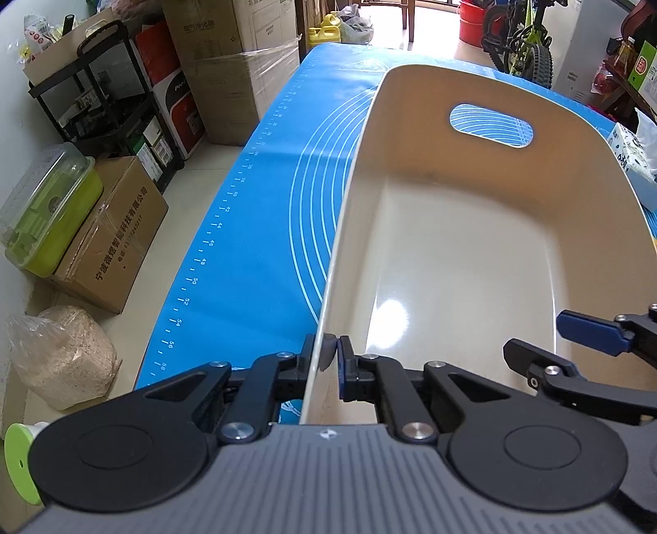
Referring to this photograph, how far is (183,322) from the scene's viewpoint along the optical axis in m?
0.22

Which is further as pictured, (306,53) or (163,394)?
(306,53)

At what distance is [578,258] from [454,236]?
116 millimetres

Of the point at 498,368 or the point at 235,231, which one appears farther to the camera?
the point at 235,231

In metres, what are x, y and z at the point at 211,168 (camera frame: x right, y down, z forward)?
(-0.403, -0.330, 0.933)

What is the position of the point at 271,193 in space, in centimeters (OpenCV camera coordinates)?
(-5.6, -6.9, 27.7)

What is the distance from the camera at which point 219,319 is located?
22.1cm

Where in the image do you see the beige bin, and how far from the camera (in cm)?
[431, 263], 23.5 cm

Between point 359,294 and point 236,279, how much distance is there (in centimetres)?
9.8

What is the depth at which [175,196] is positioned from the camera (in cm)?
88.1

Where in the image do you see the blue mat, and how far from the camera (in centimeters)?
[255,230], 25.8 centimeters

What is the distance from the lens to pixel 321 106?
34.5 cm

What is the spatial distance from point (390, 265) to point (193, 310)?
0.16m

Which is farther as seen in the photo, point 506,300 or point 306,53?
point 306,53

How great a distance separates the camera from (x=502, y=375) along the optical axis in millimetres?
185

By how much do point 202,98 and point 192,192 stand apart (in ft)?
1.02

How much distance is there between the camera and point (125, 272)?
2.251 feet

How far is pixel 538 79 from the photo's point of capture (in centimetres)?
43.4

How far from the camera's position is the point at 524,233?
0.24m
